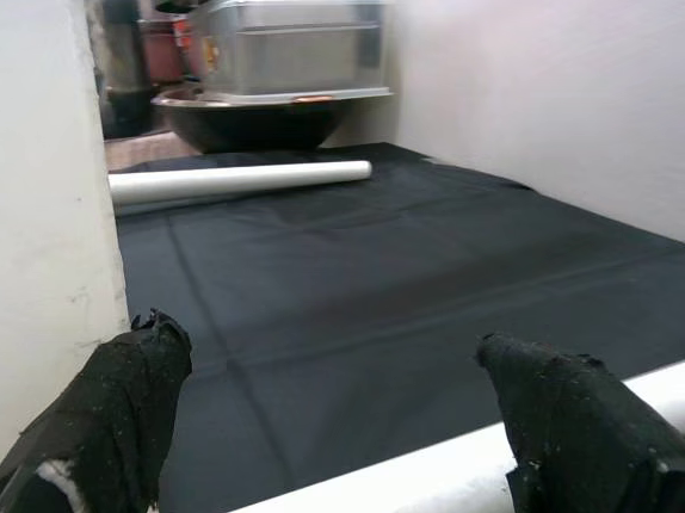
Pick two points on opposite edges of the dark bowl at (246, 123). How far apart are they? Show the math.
Actual size ≈ 29.6 cm
Edge pixels: (166, 117), (332, 131)
Size in pixels = √((332 - 166)² + (131 - 117)²) = 167 px
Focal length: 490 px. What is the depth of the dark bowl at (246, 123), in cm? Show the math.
Depth = focal length × actual size / size in pixels = 490 × 29.6 / 167 = 86.9 cm
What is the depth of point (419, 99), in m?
0.819
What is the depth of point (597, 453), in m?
0.068
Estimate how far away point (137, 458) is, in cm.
7.5
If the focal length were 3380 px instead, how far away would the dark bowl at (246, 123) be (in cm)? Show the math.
Depth = focal length × actual size / size in pixels = 3380 × 29.6 / 167 = 599.1 cm
